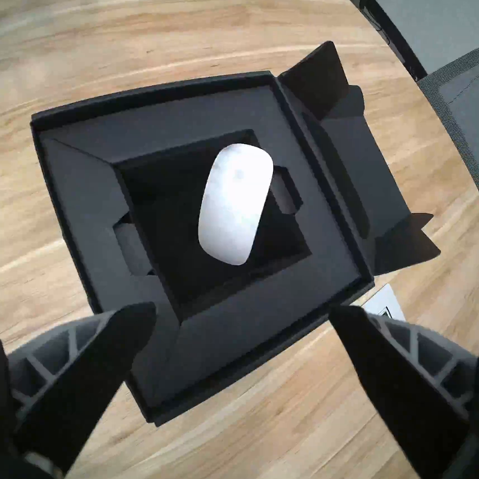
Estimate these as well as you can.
The white mouse at x=242, y=170 is approximately 0.06 meters in width.
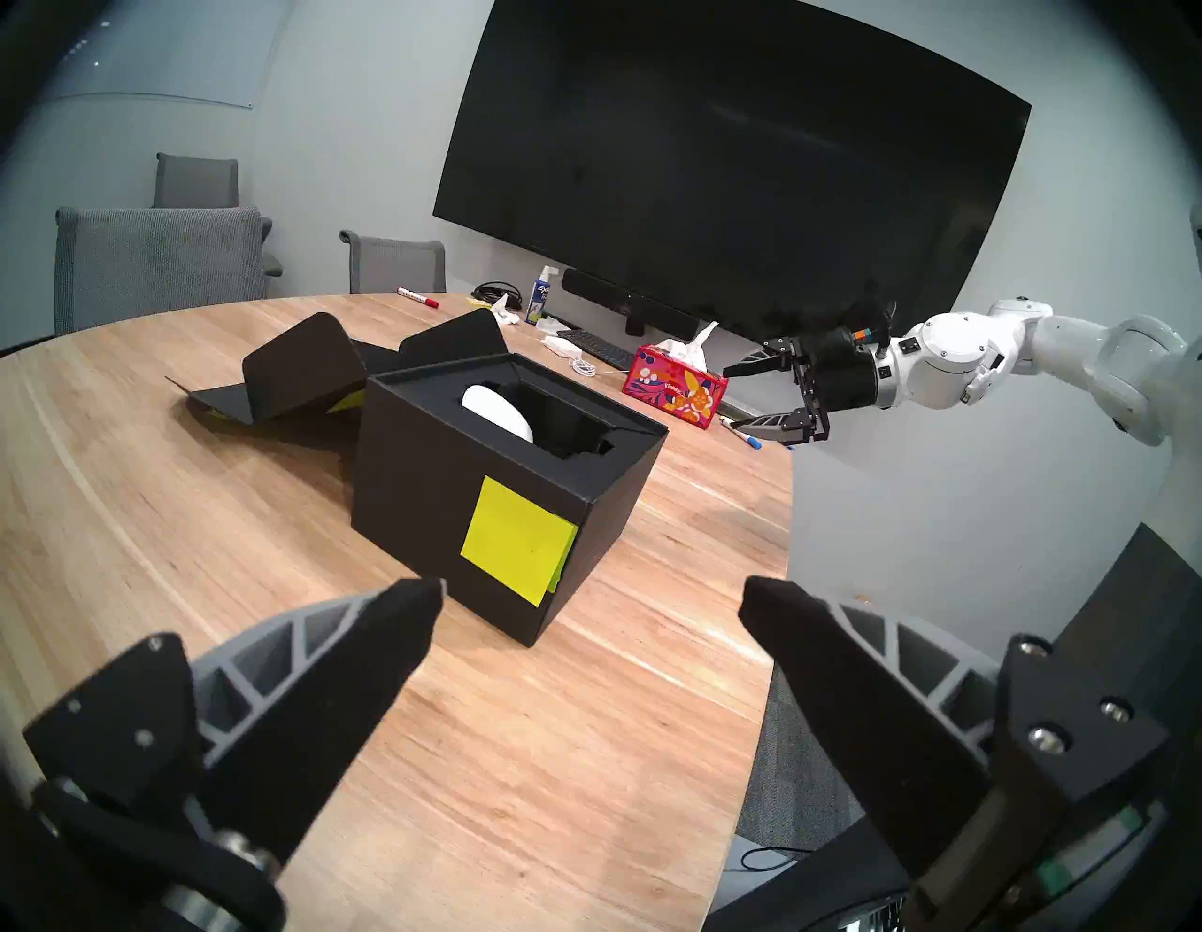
The yellow-green sticky note at x=515, y=541 is approximately 0.08 meters in width.
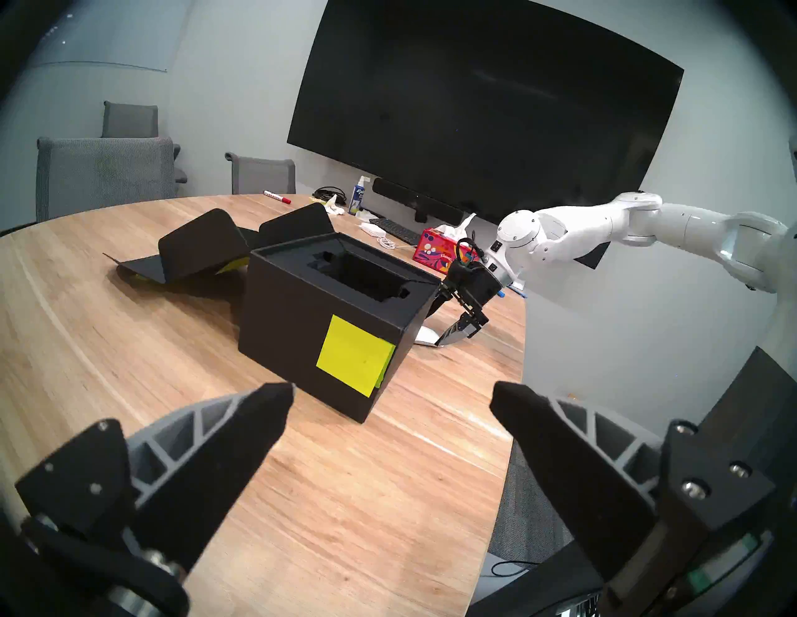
The yellow sticky note at x=355, y=356 is approximately 0.08 meters in width.
